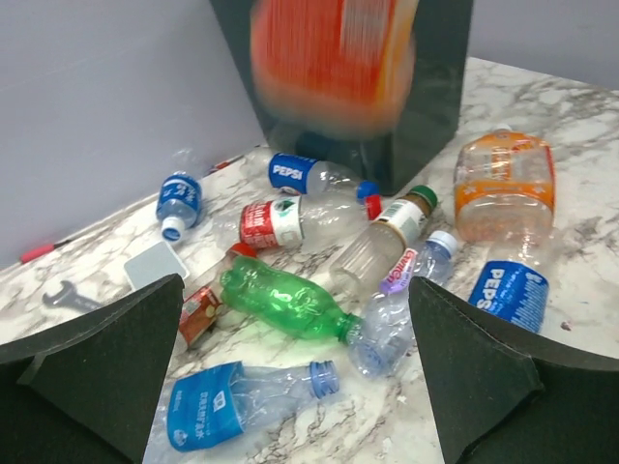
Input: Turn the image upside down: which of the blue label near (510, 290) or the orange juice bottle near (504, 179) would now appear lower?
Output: the orange juice bottle
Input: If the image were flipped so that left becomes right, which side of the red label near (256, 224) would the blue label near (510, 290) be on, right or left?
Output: left
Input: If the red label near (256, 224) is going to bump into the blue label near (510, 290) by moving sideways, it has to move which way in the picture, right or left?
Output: right
